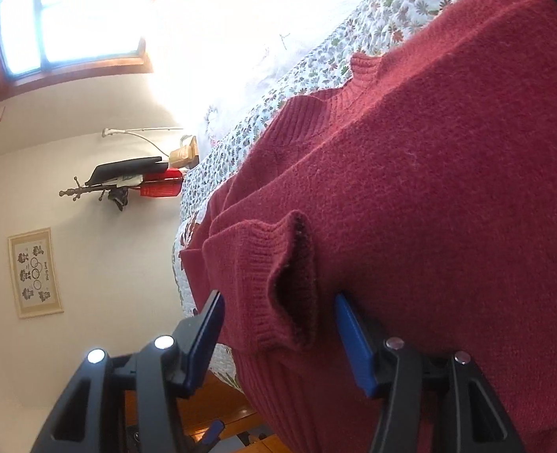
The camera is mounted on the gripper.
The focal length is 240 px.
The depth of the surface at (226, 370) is 49.3 cm.
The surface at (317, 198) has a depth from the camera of 13.2 cm.
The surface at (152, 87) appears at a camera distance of 187.9 cm.
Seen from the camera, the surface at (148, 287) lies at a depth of 223.7 cm.
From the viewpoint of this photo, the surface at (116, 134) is 222.9 cm away.
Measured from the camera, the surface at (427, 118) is 7.7 cm away.
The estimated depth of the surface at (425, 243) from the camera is 7.9 cm.
